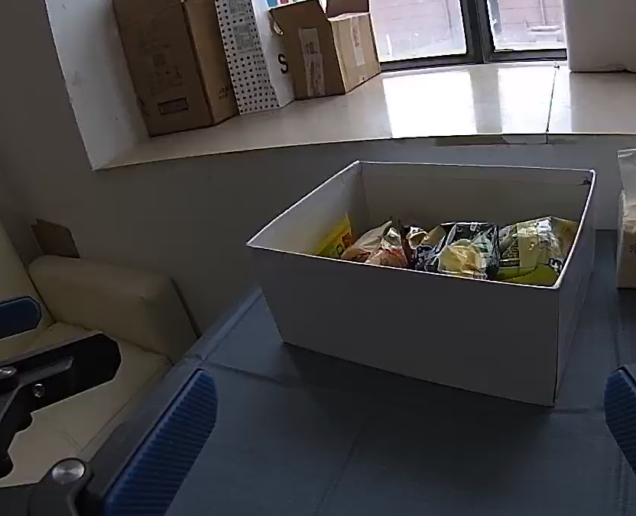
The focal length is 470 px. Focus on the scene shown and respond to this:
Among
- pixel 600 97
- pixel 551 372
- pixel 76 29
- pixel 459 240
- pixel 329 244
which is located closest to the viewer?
pixel 551 372

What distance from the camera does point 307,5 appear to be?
0.860 metres

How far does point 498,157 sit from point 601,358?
0.941ft

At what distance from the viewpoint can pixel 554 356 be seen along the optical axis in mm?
303

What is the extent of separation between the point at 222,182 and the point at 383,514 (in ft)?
2.008

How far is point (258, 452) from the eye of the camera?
0.382 m

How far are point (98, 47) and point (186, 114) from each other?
0.281m

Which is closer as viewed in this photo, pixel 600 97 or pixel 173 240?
pixel 600 97

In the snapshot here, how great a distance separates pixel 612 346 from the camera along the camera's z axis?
0.359m

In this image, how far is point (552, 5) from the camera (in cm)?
85.9

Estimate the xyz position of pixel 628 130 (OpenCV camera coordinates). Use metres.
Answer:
(0.362, -0.152, 0.452)

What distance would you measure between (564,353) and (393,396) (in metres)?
0.152

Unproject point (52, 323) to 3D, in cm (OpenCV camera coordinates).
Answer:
(-83.5, 20.6, 128.7)

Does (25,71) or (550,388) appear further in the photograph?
(25,71)

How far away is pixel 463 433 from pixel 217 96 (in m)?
0.863

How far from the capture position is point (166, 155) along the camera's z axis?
33.80 inches

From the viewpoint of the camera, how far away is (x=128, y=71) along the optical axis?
3.316ft

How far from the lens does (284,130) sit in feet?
2.538

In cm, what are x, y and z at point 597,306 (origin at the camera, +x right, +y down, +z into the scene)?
(27.6, 5.2, 40.9)

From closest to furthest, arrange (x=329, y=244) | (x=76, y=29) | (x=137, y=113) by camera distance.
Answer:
(x=329, y=244)
(x=76, y=29)
(x=137, y=113)

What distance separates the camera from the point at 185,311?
1.051 metres

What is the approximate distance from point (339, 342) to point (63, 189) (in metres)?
0.975

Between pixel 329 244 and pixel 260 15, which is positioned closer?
pixel 329 244
